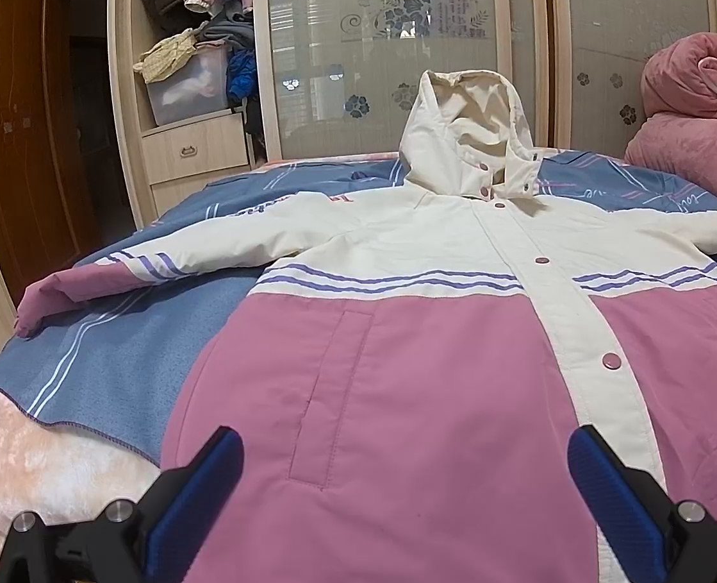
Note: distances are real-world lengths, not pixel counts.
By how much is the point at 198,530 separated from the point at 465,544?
0.138 m

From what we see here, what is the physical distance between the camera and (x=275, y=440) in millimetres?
209

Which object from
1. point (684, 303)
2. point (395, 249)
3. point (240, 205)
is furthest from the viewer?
point (240, 205)

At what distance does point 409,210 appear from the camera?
21.03 inches

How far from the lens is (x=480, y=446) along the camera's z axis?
0.191 meters

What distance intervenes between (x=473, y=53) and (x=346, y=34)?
15.94 inches

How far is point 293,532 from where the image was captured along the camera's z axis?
0.173 m

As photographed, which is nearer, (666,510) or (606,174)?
(666,510)

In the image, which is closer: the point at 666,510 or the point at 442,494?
the point at 666,510

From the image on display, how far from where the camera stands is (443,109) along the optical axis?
681 millimetres

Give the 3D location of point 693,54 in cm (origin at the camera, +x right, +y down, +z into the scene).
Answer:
(81.7, -63.8, 58.7)

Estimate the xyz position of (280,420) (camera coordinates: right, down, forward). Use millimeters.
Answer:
(-47, 74, 219)

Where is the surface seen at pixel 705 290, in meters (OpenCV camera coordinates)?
(0.339, -0.008, 0.278)

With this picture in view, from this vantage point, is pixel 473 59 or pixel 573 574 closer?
pixel 573 574

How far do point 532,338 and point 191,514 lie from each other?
0.245m

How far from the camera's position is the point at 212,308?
343mm

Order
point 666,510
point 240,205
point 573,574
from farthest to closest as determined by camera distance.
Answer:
1. point 240,205
2. point 573,574
3. point 666,510

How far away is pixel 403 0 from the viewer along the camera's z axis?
0.987 meters

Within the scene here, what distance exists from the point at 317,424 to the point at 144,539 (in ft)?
0.520

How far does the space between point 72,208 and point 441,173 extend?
7.139 feet

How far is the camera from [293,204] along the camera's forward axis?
50.7 cm

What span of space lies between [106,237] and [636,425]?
2.707 m

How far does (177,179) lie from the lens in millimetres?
1333
